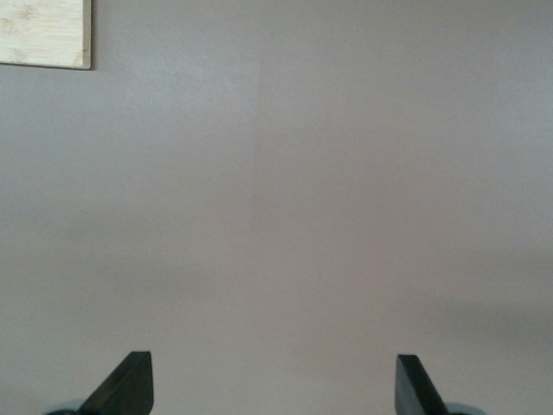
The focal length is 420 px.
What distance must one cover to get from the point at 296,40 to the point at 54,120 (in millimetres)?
359

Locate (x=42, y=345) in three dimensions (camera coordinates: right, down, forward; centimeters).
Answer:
(-36.4, 21.6, 66.6)

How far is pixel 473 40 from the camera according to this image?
1.551ft

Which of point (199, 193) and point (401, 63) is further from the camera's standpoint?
point (199, 193)

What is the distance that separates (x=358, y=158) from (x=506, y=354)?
1.052 ft

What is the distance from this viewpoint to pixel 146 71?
56.5 centimetres

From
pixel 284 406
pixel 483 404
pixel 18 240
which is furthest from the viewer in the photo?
pixel 18 240

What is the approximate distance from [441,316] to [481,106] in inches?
10.65

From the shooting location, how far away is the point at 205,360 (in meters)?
0.611

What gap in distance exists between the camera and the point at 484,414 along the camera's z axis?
0.530m

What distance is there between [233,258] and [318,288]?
0.409ft

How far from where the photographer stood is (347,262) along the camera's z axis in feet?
1.785

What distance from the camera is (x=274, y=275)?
1.864 feet

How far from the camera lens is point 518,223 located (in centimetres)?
49.0

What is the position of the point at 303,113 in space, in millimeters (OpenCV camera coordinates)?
(35, -120, 528)

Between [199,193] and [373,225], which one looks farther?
[199,193]

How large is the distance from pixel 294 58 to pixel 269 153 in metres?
0.123

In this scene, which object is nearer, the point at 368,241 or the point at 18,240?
the point at 368,241

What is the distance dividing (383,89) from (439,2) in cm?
11.7

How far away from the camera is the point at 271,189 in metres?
0.552

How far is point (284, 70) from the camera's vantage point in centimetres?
52.6

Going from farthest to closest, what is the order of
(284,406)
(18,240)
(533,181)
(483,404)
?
(18,240) > (284,406) > (483,404) > (533,181)

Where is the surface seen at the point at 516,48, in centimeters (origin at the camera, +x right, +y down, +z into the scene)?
(28.0, -18.6, 46.4)
